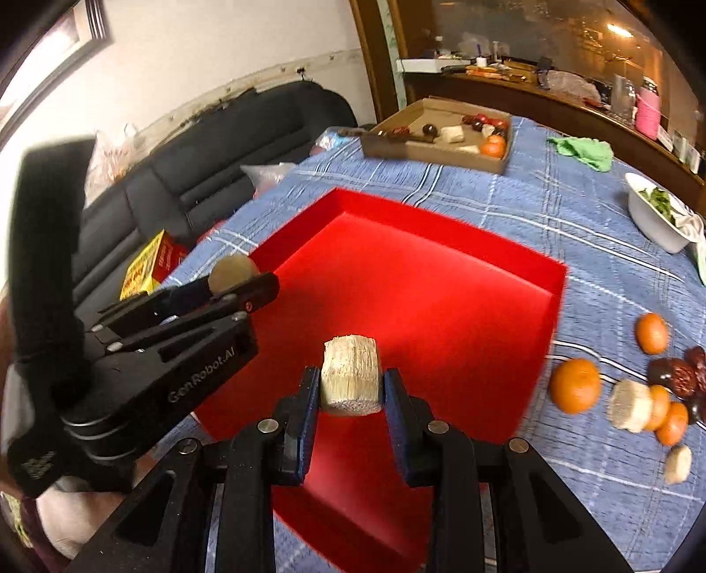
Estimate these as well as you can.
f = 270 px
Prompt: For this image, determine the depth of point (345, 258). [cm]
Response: ~24.1 cm

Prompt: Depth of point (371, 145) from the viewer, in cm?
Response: ~33.2 cm

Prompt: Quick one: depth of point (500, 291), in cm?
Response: ~18.7 cm

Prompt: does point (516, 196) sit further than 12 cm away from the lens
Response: yes

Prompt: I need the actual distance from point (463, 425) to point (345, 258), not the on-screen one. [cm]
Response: ~16.8 cm

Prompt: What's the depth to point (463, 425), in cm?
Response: ~13.7 cm

